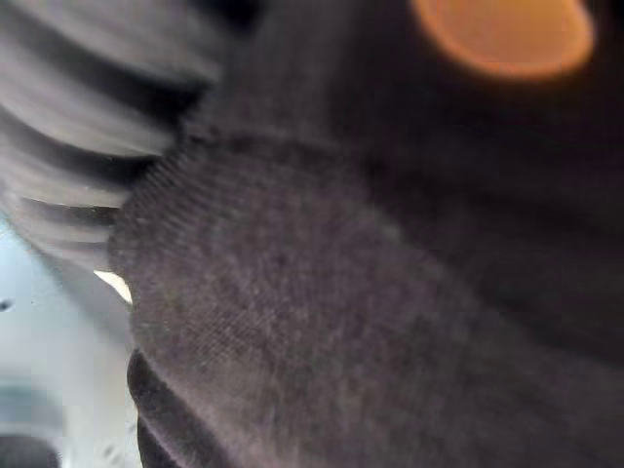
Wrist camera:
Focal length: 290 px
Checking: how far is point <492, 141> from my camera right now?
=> 37 millimeters
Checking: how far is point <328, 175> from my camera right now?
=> 43 millimeters
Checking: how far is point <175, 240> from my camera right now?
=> 54 millimeters
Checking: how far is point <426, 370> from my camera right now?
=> 39 millimeters
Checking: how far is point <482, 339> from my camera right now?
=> 36 millimeters
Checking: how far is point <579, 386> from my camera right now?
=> 32 millimeters
